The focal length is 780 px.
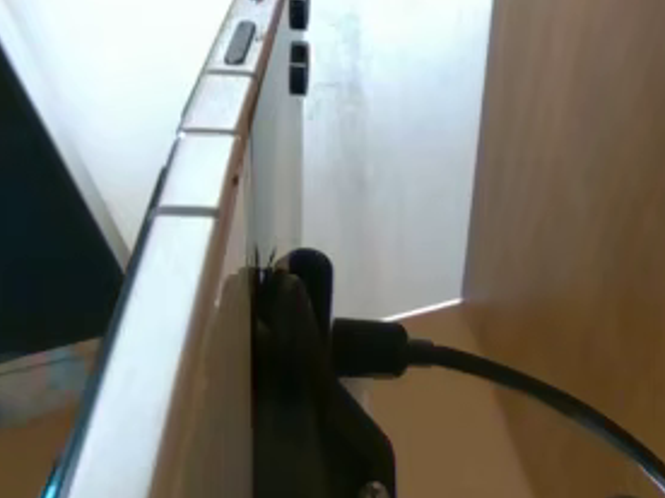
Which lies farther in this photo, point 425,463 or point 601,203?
point 425,463

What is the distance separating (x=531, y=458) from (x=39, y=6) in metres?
0.649

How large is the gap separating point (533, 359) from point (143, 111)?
17.06 inches

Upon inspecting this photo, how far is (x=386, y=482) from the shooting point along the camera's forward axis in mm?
157

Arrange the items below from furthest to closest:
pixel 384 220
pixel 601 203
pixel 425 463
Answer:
1. pixel 425 463
2. pixel 384 220
3. pixel 601 203

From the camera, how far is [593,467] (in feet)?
2.112

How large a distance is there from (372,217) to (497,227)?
131 mm

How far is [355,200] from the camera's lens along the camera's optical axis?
2.617 ft

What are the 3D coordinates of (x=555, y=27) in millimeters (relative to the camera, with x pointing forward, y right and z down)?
(529, 155, -154)

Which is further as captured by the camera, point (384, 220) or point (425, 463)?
point (425, 463)

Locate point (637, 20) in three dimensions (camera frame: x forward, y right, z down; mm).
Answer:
(414, 168, -126)

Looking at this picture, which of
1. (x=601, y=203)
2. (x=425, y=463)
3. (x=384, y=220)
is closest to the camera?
(x=601, y=203)

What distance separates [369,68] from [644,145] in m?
0.284

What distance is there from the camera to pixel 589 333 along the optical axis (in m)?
0.595

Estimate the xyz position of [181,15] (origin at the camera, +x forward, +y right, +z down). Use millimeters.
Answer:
(590, -110, -173)

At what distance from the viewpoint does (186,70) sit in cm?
63.1

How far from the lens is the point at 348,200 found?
79.5cm

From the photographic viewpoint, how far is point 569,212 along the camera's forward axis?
1.907ft

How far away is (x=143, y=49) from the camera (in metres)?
0.608

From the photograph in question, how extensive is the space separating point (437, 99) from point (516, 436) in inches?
16.68

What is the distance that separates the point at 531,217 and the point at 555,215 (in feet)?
0.215

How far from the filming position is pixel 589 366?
0.611 metres
